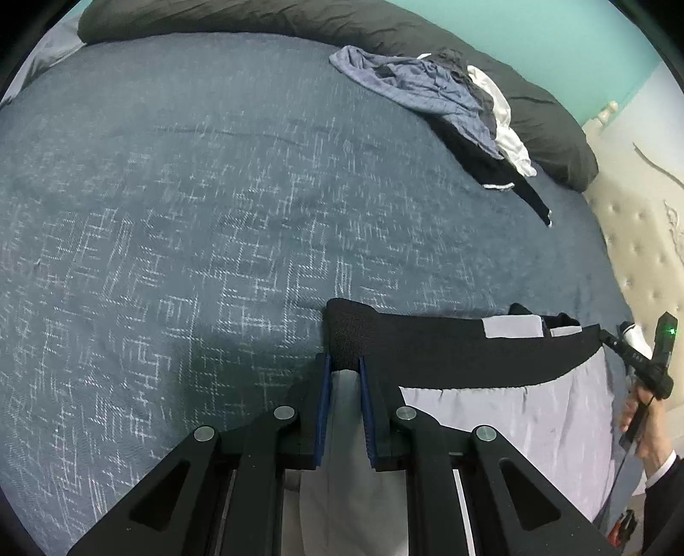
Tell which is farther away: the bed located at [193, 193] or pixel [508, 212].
That's pixel [508, 212].
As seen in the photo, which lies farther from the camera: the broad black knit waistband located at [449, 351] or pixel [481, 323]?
Pixel [481, 323] is deeper.
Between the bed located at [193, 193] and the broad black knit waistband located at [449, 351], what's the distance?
~19.6 cm
